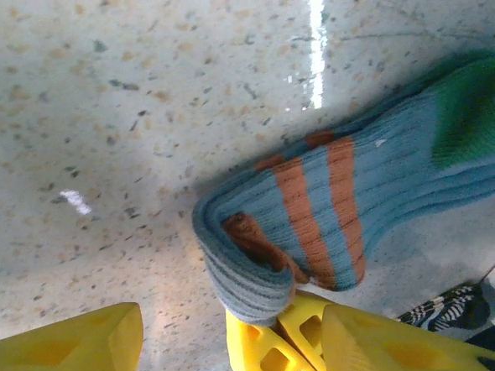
**Question:** Before approaching the blue sock seen at (318, 210), how far must I move horizontally and vertically to be lined up?
[A] right by 3.3 cm and up by 1.3 cm
[B] left by 3.3 cm and up by 1.3 cm
**Answer:** [A]

